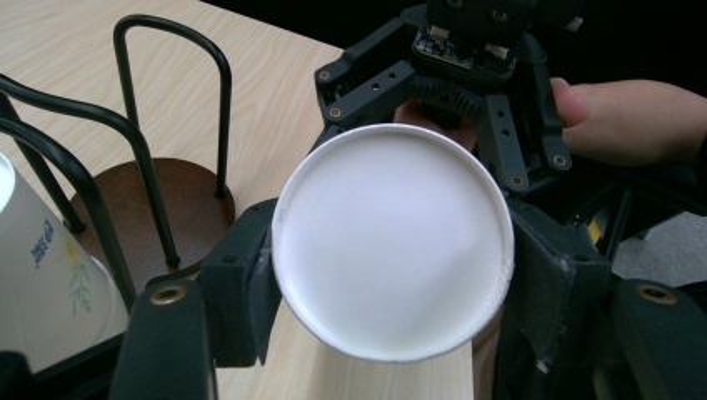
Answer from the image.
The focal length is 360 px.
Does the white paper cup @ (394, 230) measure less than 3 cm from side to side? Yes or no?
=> No.
